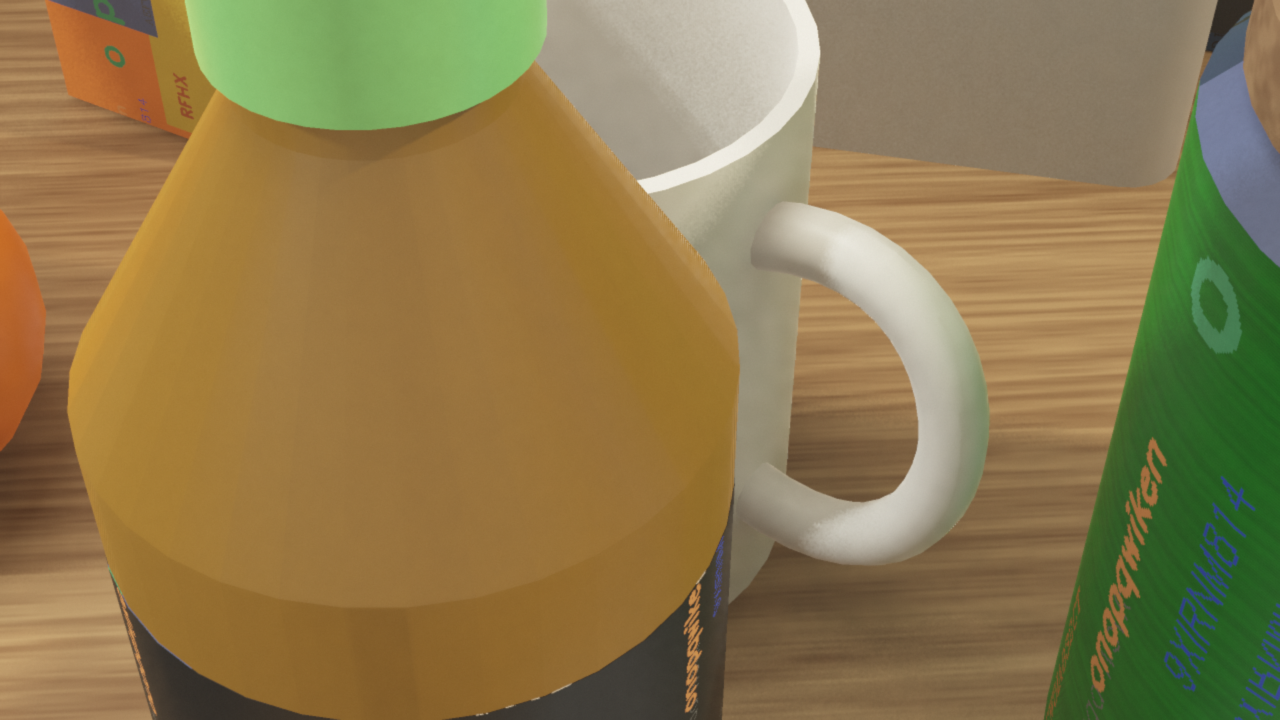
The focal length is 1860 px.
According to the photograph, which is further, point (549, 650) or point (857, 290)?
point (857, 290)

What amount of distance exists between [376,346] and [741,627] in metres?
0.162

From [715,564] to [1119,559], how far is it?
0.234 ft

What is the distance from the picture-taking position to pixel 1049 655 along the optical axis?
0.302m

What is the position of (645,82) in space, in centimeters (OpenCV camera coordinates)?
(0.1, -4.6, 31.0)

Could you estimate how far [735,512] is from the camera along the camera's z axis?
0.967 ft

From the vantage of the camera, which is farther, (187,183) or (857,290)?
(857,290)

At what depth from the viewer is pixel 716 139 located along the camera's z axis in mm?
308

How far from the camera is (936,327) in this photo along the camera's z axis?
0.818ft

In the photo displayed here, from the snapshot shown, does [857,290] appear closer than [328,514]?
No

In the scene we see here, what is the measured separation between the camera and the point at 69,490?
1.077ft

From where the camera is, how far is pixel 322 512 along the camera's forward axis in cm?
15.9

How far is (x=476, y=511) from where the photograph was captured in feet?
0.524

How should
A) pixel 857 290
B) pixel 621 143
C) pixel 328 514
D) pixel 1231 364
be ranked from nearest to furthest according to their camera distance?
pixel 328 514, pixel 1231 364, pixel 857 290, pixel 621 143

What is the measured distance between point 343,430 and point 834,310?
8.55 inches

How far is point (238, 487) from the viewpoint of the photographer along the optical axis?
160 mm

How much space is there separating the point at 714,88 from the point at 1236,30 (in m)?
0.103

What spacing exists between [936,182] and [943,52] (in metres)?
0.029

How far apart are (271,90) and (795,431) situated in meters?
0.204

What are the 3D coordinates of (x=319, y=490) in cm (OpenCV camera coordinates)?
(-2.7, 1.1, 15.8)

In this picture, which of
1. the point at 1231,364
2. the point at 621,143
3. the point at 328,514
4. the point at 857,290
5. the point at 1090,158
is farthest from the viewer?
the point at 1090,158

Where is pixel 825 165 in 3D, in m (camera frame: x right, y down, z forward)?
(0.040, -0.042, 0.399)

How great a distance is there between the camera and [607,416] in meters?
0.165
